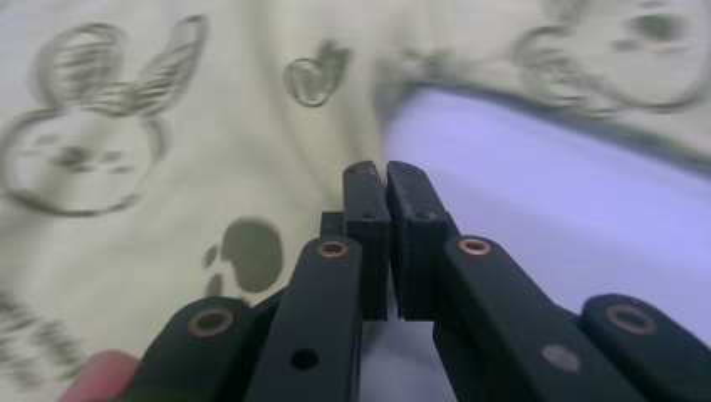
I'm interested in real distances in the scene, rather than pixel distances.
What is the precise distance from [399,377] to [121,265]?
0.258ft

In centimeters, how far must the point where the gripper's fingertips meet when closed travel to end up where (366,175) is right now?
1.8

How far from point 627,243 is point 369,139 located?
0.263 ft

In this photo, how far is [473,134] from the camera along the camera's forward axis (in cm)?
12.1

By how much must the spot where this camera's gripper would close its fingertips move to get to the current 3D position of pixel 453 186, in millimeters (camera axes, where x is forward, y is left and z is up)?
(2, -22, 11)

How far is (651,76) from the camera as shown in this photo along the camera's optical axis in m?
0.125

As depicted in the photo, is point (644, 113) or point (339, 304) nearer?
point (339, 304)

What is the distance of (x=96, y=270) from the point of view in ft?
0.359

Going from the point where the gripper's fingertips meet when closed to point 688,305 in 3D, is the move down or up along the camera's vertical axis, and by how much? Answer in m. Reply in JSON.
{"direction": "down", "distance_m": 0.021}

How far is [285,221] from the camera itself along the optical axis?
0.107m

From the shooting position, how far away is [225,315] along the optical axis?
60 millimetres

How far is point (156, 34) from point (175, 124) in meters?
0.056

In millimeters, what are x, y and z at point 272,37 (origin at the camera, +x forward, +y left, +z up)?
(133, 30, 60)

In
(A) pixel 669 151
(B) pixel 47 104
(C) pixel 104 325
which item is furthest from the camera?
(B) pixel 47 104

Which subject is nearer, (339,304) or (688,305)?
(339,304)

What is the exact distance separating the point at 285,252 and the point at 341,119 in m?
0.046

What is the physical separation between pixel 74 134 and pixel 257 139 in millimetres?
71

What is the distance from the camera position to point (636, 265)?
100 millimetres

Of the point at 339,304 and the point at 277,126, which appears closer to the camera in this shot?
the point at 339,304

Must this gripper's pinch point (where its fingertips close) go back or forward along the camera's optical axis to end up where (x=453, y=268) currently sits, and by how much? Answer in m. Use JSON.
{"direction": "back", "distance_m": 0.043}

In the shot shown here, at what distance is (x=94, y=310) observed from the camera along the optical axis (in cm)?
9.8

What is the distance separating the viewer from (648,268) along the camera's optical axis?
0.099m

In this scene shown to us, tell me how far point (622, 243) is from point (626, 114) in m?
0.046

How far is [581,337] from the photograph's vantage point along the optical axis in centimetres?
5.2

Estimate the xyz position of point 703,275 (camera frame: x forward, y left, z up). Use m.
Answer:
(0.097, -0.093, -0.020)

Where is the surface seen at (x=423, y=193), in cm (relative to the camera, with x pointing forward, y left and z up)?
(8.9, -1.7, 0.2)

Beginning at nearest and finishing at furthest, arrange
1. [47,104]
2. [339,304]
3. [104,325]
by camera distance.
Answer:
[339,304] → [104,325] → [47,104]
